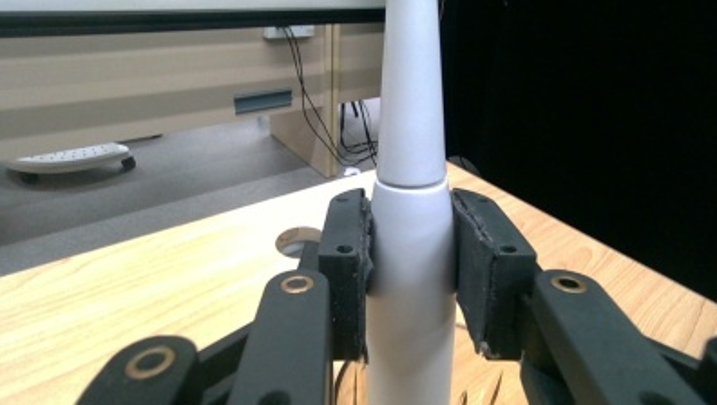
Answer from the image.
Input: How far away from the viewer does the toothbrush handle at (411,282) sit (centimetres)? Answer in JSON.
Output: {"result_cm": 9.2}
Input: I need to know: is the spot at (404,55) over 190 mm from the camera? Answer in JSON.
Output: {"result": false}
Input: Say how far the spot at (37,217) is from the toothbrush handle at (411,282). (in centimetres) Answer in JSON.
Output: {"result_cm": 161.0}
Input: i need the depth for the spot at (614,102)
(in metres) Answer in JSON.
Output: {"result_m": 0.955}
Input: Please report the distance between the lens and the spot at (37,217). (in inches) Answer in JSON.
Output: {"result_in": 51.1}
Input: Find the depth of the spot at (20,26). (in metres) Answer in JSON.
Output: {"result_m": 0.705}
